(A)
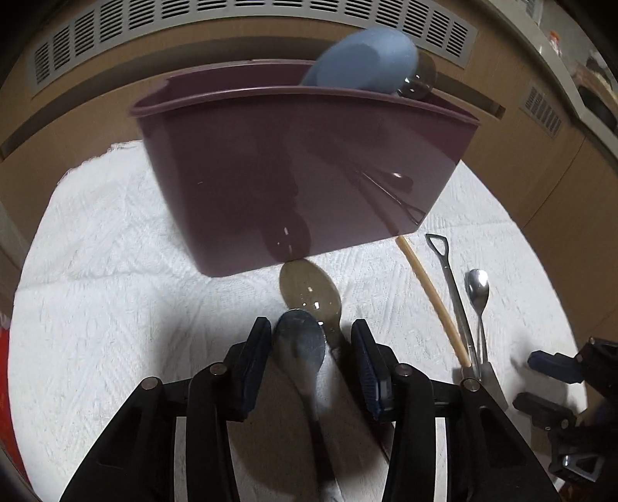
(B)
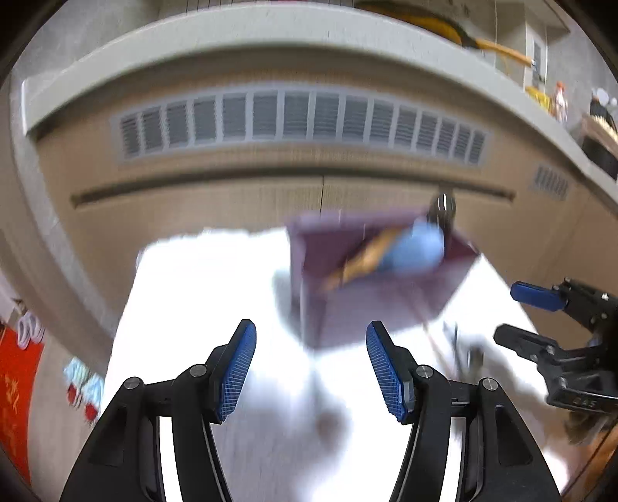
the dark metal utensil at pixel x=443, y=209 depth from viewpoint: 22.1 cm
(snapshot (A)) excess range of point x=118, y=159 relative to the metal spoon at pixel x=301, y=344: 7.8 cm
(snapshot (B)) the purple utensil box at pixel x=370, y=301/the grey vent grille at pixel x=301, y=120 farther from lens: The grey vent grille
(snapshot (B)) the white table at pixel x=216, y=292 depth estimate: 26.8 cm
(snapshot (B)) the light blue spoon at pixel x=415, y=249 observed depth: 16.0 cm
